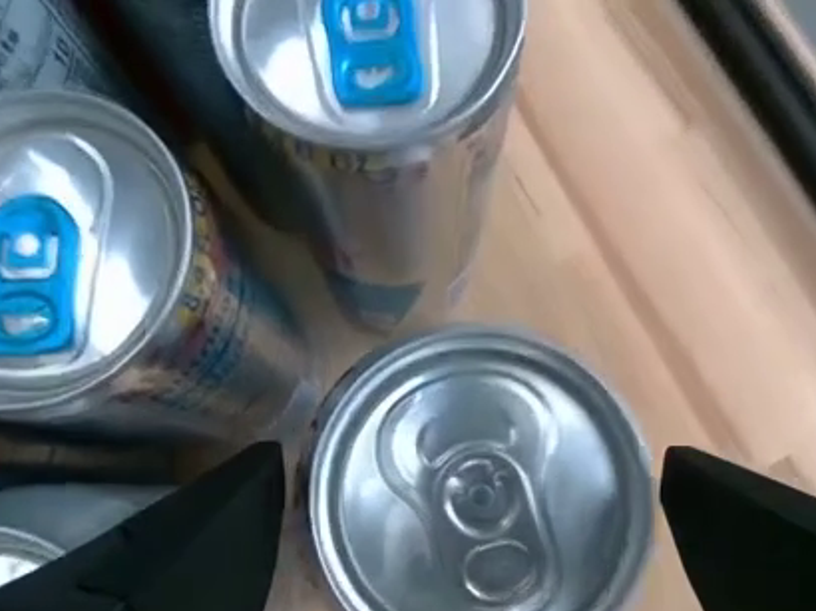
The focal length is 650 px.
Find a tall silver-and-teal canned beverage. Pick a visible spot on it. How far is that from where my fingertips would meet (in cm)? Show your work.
Where the fingertips would meet: pixel (490, 467), depth ≈ 10.9 cm
Tall silver-and-teal canned beverage: pixel (60, 305), depth ≈ 9.5 cm
Ahead = object depth − fingertip depth = 9.5 − 10.9 = -1.4 cm
Right of the fingertips ≈ -6.5 cm
Down from the fingertips ≈ -2.6 cm
Distance = √(ahead² + right² + down²) = √((-1.4)² + (-6.5)² + (-2.6)²) = 7.1 cm
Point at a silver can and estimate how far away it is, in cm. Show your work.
Pixel: (476, 466)
Edges: (313, 533), (647, 475)
Apparent size = √((647 − 313)² + (533 − 475)²) = 339 px
Real size ≈ 5.3 cm
Depth = focal length × real size / apparent size = 650 × 5.3 / 339 = 10.2 cm
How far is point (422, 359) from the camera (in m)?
0.104
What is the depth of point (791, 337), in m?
0.275
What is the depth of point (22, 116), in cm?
10.0
